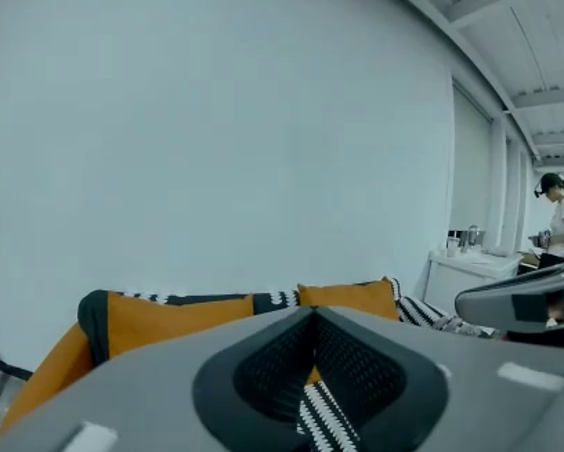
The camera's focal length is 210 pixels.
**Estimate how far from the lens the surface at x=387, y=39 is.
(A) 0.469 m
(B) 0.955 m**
B

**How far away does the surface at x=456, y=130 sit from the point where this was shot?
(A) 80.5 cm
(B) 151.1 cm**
B

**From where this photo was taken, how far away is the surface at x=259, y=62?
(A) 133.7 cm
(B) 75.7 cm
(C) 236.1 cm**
B

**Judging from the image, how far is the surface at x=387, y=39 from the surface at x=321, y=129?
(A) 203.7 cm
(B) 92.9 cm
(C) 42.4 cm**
B

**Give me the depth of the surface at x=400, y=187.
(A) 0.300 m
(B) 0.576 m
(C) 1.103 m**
C

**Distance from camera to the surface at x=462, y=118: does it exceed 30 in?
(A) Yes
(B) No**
A

